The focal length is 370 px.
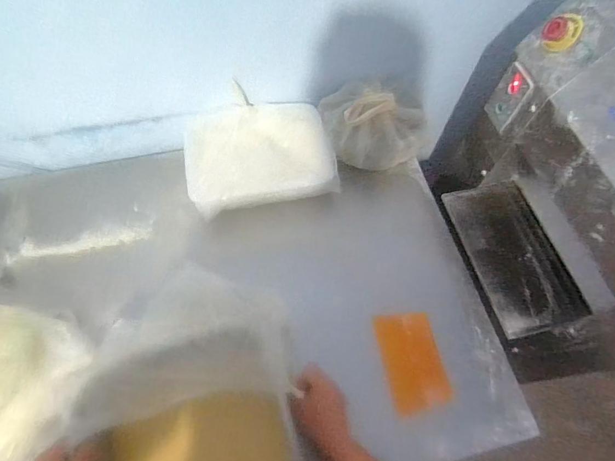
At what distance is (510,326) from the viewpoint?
0.740 m

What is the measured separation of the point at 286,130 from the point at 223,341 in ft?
1.678

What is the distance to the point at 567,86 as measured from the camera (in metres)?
0.621

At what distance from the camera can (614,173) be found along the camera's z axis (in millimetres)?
557

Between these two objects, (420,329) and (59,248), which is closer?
(420,329)

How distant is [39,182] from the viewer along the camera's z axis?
2.840 feet

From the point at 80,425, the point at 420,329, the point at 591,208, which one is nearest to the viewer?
the point at 80,425

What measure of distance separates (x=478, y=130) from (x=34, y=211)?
1.044 meters

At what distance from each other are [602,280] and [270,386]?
0.569m

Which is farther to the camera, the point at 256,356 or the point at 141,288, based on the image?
the point at 141,288

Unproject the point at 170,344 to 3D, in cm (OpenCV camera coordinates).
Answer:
(-21.1, 17.5, 57.1)

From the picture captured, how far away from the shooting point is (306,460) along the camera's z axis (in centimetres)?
54.2

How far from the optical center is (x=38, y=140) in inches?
32.73

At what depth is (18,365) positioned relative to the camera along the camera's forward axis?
62.7 centimetres

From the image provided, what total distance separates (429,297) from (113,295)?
0.672 metres

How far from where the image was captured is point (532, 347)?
78.5cm

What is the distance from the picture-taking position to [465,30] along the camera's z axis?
0.917 meters

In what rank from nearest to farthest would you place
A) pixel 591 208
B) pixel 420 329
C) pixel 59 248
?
pixel 591 208
pixel 420 329
pixel 59 248

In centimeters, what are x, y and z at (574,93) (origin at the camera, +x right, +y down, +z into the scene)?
(43.7, -22.5, 61.2)

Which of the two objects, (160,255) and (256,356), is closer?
(256,356)

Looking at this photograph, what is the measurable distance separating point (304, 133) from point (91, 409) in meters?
0.655

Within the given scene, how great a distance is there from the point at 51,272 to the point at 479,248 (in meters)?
0.932

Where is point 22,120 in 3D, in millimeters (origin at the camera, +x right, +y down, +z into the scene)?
(-619, -240, 805)
